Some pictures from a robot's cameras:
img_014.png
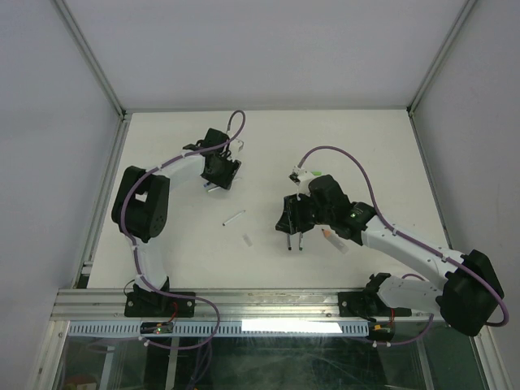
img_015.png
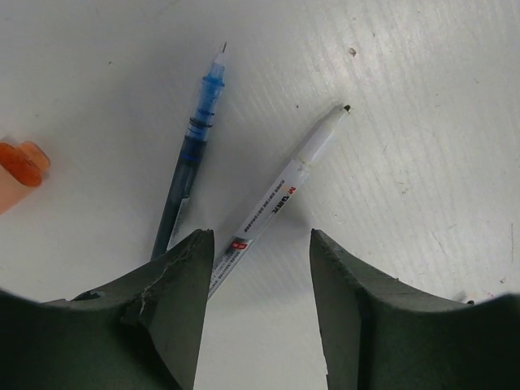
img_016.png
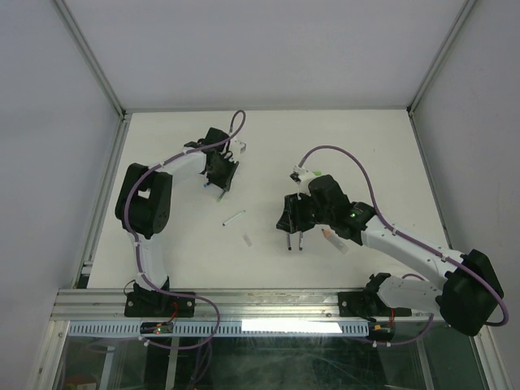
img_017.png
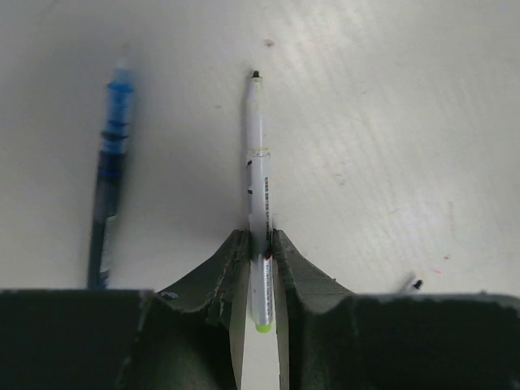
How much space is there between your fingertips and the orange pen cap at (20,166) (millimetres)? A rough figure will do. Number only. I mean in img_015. 109
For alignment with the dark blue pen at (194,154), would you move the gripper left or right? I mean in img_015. left
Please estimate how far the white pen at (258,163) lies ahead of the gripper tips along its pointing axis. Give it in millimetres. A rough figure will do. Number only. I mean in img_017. 15
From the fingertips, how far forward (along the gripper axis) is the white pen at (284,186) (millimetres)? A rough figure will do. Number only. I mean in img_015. 14
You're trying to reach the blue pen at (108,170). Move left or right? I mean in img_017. left
